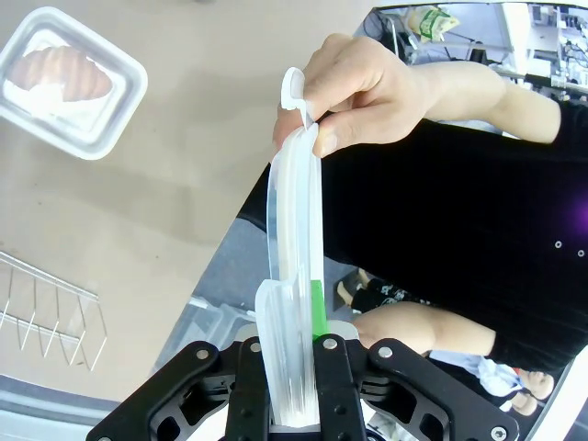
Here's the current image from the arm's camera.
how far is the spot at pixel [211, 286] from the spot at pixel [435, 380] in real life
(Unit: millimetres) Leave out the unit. 1734
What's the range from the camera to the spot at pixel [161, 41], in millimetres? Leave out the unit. 394
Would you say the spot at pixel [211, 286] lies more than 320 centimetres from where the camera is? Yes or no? no
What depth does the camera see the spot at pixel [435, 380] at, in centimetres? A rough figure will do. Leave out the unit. 8
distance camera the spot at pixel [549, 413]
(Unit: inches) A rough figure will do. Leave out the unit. 75
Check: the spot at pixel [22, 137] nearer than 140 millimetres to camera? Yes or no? no
